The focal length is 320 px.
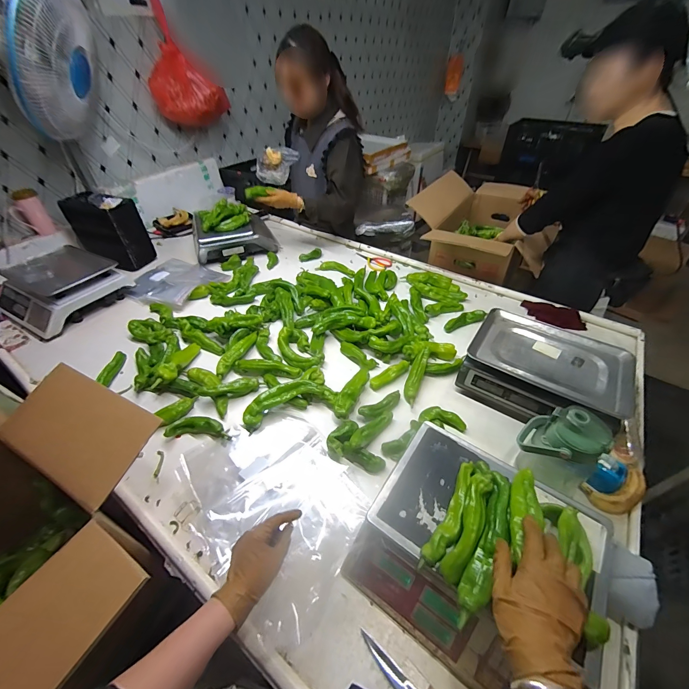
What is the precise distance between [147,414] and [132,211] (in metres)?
1.000

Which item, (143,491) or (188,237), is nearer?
(143,491)

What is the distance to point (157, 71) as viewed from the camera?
1245mm

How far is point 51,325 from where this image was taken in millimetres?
930

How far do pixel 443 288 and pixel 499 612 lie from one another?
0.919 m

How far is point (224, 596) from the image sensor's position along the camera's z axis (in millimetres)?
404

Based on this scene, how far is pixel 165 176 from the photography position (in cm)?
143.2

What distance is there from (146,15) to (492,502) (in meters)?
2.009

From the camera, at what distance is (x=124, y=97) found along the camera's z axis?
1275 millimetres

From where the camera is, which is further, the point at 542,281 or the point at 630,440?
the point at 542,281

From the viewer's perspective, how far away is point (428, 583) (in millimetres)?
483

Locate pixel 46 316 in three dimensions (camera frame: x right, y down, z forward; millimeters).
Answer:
(-861, -82, 911)

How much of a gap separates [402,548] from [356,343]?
54.2 centimetres

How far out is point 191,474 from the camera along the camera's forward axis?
66.3cm

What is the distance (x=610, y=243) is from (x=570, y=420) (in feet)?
2.472

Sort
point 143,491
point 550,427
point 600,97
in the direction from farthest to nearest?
point 600,97 > point 143,491 > point 550,427

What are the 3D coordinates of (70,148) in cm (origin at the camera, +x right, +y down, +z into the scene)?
(-104.0, -74.6, 119.8)

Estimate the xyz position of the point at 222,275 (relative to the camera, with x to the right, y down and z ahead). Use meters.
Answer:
(-0.456, -0.256, 1.176)

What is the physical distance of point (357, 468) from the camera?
0.669m

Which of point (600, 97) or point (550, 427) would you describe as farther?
point (600, 97)

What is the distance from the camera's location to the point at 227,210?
4.151ft

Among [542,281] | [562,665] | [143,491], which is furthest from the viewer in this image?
[542,281]

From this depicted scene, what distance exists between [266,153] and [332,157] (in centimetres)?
28.6
